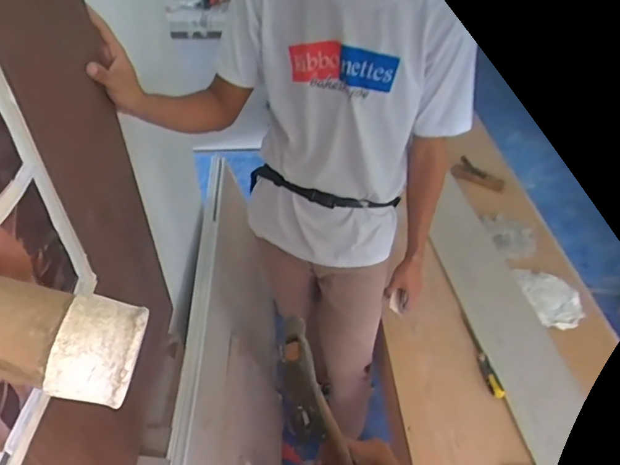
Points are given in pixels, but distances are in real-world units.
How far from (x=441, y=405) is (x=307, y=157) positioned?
645 millimetres

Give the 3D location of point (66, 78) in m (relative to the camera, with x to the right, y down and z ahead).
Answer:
(-0.306, -0.193, 0.600)

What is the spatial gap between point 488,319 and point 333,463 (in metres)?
0.950

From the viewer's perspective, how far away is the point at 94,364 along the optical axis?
0.477ft

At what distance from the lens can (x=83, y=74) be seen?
64.3cm

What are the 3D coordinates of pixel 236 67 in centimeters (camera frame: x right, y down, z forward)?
(-14.3, -32.1, 93.3)

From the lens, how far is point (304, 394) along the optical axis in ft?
1.203

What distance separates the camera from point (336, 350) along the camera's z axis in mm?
1327

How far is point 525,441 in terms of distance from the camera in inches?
40.86

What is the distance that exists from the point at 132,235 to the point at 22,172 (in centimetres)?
37.4

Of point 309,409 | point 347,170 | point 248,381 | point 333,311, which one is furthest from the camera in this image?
point 248,381

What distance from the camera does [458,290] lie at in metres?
1.345

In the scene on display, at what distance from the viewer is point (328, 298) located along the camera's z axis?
119.1 cm

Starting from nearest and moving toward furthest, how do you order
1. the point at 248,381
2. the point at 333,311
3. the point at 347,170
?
the point at 347,170 → the point at 333,311 → the point at 248,381

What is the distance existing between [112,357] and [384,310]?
112.4cm

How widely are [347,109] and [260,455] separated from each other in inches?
44.48

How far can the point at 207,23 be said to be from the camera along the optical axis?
8.082ft

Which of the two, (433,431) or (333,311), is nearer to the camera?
(433,431)

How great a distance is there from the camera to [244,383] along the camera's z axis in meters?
1.518

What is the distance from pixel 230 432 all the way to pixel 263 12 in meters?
1.192

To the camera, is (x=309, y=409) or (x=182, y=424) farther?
(x=182, y=424)

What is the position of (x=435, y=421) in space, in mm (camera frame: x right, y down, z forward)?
(284, 428, 1085)

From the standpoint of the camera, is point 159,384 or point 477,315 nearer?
point 159,384
